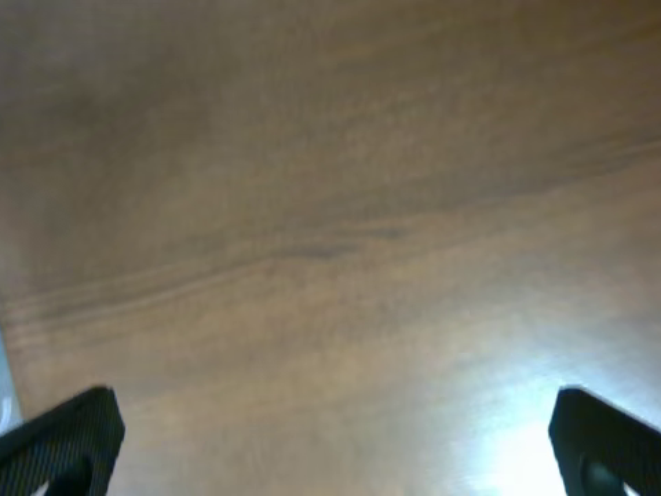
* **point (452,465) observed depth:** 32 centimeters.
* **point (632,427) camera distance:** 7 centimeters.
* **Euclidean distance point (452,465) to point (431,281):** 13 centimeters.
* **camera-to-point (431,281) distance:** 32 centimeters.
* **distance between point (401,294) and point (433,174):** 9 centimeters.
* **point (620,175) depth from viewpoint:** 32 centimeters.
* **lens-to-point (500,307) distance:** 32 centimeters.
